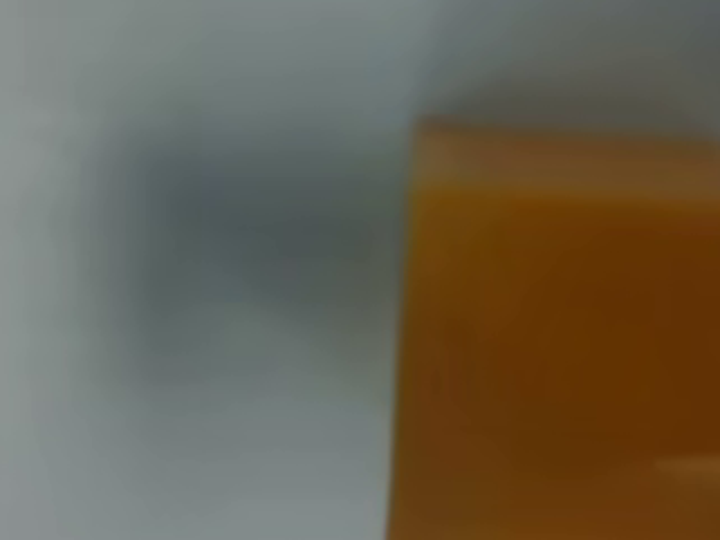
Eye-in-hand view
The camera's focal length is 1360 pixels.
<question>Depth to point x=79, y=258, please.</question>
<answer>Looks like 7.4 in.</answer>
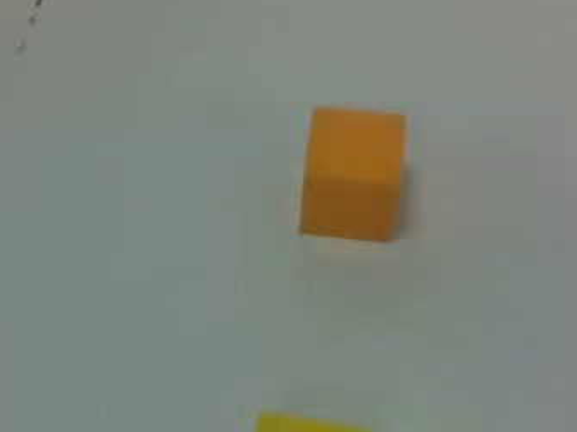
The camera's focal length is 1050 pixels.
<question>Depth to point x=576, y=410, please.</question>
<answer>Looks like 16.5 in.</answer>
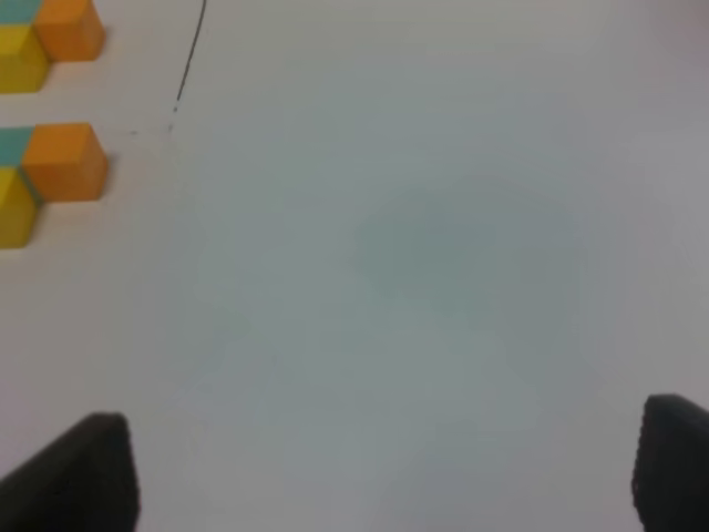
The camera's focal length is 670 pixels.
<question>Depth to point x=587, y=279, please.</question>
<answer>Looks like 17.3 in.</answer>
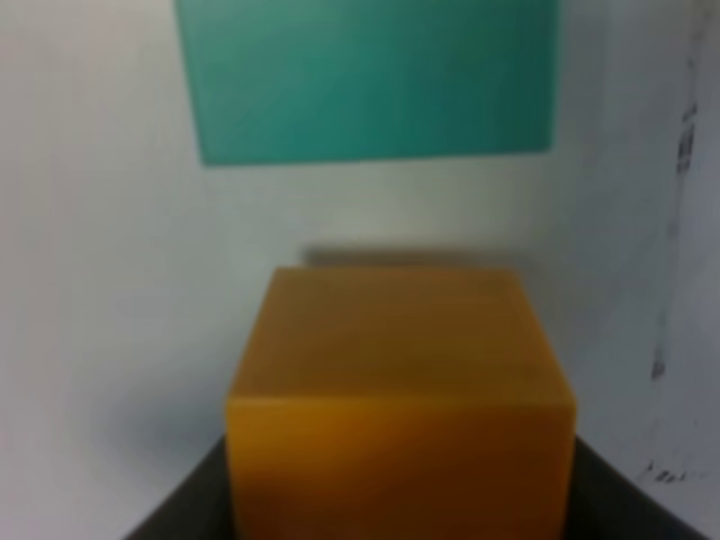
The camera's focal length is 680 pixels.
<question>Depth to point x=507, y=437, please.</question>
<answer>Looks like 3.5 in.</answer>
